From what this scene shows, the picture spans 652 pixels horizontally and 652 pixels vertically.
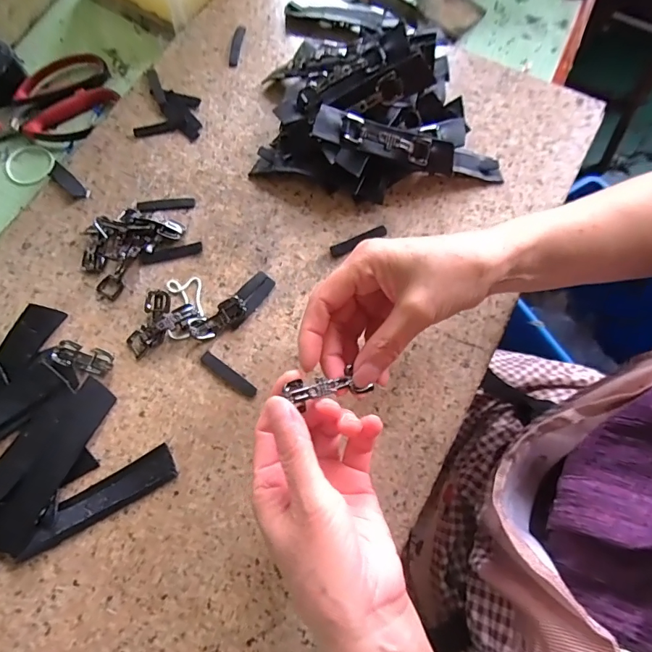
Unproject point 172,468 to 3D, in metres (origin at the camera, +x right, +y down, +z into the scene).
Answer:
(-0.104, 0.096, 0.288)

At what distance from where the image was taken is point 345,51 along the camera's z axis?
1.142ft

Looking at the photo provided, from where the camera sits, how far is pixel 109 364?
0.310m

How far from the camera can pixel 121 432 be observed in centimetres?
30.1

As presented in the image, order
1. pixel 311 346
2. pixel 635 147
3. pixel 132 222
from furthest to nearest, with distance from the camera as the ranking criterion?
pixel 635 147, pixel 132 222, pixel 311 346

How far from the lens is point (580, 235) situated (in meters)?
0.265

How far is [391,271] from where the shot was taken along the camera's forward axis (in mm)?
238

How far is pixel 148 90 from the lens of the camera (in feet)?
1.286

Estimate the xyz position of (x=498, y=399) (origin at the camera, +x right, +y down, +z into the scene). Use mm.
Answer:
(189, 81, 467)

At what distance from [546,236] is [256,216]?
0.706 feet

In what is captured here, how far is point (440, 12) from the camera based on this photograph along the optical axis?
1.447 ft

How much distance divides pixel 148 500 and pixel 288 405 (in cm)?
14.1

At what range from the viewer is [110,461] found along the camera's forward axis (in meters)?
0.295

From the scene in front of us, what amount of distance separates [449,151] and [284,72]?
16.6cm

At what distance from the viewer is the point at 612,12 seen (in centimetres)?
119.0

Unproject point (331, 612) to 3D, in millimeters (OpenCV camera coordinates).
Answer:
(2, 126, 188)

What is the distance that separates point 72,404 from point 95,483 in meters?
0.058

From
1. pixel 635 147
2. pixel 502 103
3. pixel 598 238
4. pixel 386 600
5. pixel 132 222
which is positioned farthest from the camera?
pixel 635 147

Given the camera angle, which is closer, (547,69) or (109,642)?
(109,642)

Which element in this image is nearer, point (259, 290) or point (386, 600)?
point (386, 600)

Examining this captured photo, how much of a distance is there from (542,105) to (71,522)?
500mm

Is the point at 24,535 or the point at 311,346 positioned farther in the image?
the point at 24,535

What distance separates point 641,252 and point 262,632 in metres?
0.350
